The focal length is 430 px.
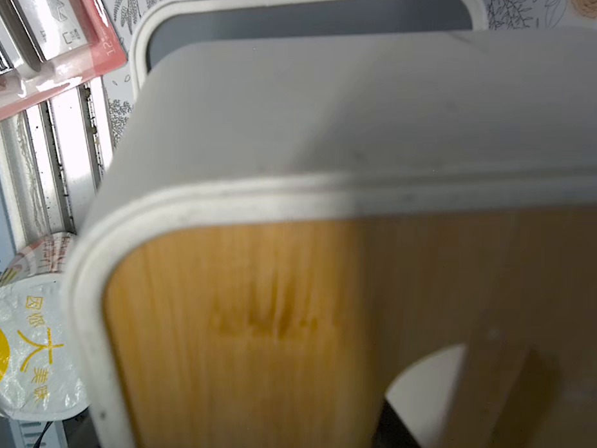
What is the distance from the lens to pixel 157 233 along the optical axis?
0.052m

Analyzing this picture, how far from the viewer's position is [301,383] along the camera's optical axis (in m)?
0.070

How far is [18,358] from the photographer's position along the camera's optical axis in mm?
254

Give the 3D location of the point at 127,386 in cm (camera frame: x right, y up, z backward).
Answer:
(-2.6, -2.2, -6.5)

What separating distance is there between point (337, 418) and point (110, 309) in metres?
0.041

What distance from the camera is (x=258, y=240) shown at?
5.6 centimetres

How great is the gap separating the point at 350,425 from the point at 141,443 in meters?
0.034

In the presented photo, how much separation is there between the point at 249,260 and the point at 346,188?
0.050ft

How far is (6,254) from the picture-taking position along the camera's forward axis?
0.324m

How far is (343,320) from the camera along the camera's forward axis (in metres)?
0.065

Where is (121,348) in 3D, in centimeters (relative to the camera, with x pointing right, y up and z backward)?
(-2.5, -1.6, -6.1)

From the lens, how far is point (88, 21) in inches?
10.60

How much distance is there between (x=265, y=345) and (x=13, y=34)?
0.286 meters

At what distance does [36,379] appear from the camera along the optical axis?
0.262 metres

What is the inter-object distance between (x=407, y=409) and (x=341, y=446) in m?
0.020

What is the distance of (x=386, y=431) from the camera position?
0.087 m

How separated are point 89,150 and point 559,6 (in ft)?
1.237

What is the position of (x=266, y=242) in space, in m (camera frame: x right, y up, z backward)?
(-0.004, -0.002, -0.056)
